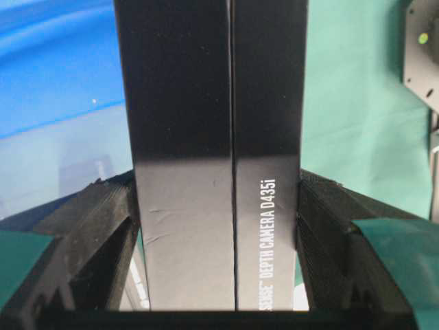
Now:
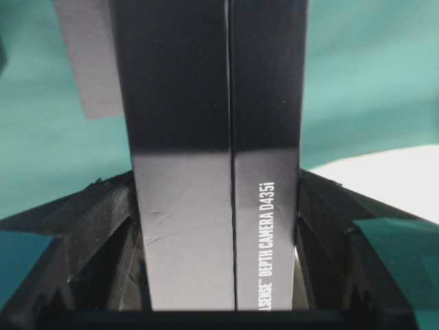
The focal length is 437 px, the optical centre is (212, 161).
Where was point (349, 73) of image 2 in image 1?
hidden
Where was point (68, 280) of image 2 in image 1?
on the gripper
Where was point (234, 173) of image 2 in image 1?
moved
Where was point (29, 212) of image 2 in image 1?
on the gripper
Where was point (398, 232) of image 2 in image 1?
on the gripper
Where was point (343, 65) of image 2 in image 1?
hidden
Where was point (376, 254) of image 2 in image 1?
on the gripper
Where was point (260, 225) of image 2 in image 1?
moved
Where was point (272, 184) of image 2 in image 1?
moved
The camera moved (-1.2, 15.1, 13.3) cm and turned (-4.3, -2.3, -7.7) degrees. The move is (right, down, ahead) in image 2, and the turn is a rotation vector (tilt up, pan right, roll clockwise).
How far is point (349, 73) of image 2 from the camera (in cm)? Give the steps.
Same point in image 1: hidden, so can't triangulate
Depth ≈ 46.2 cm
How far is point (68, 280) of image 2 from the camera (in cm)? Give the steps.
Same point in image 1: it moves with the camera, so can't triangulate
Depth ≈ 10.8 cm
